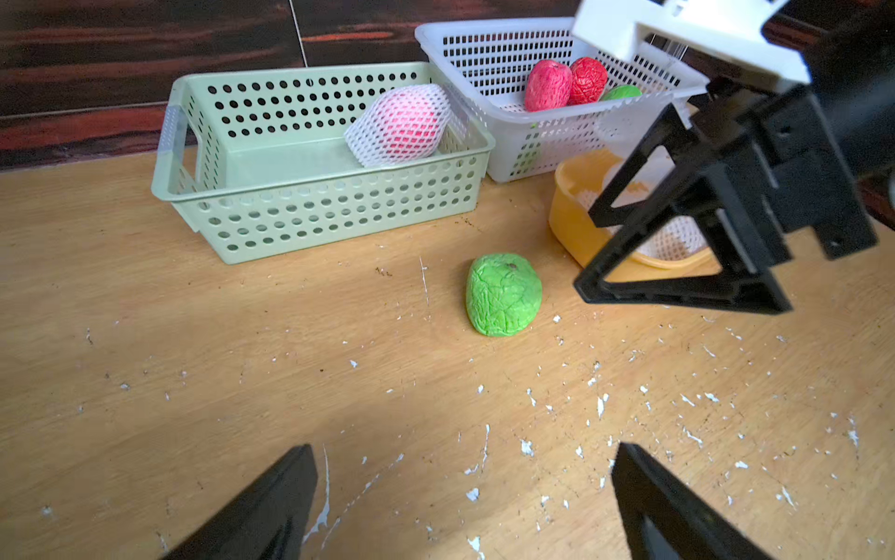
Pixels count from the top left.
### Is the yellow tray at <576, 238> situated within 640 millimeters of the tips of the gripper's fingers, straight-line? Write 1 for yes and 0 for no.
1

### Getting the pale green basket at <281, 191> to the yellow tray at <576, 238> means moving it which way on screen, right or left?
right

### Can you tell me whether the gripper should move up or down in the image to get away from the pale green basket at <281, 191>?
down

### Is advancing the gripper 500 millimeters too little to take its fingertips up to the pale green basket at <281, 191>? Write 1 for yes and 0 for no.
0

